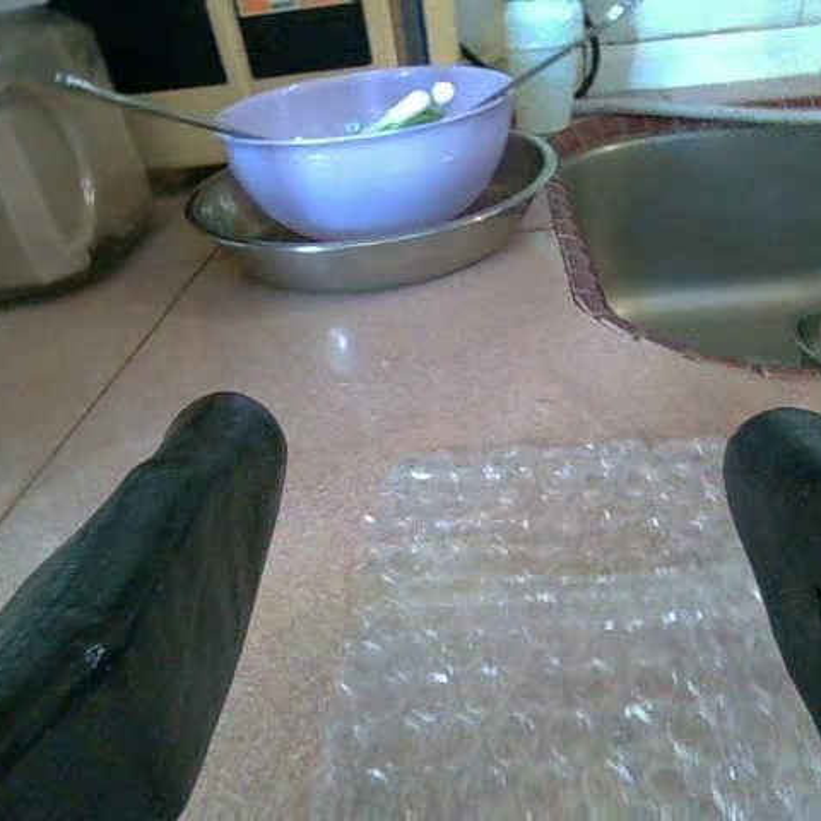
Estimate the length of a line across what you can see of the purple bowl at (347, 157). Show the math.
True size ≈ 12.6 cm
Edge pixels: (236, 176), (509, 131)
Apparent size = √((509 − 236)² + (176 − 131)²) = 277 px
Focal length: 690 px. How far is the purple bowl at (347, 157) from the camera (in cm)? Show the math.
Depth = focal length × true size / apparent size = 690 × 12.6 / 277 = 31.4 cm
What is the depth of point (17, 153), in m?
0.300
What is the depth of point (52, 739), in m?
0.052
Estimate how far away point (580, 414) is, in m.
0.220
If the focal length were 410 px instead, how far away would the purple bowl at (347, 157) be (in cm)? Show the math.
Depth = focal length × true size / apparent size = 410 × 12.6 / 277 = 18.6 cm
